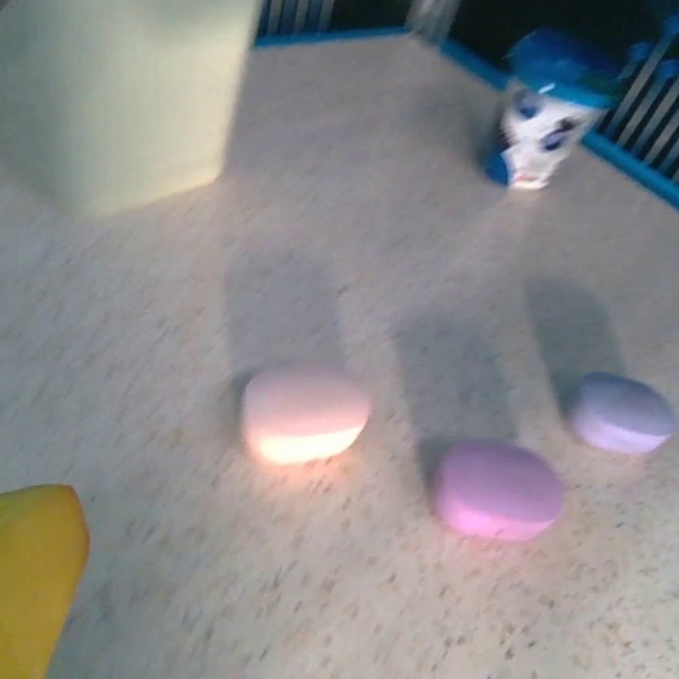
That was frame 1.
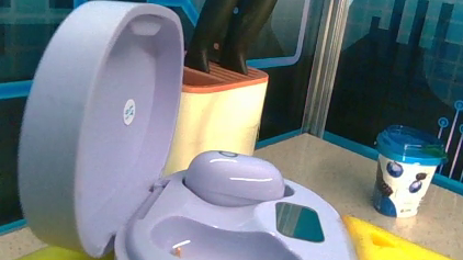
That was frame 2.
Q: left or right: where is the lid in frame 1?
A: right
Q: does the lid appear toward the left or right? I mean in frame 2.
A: left
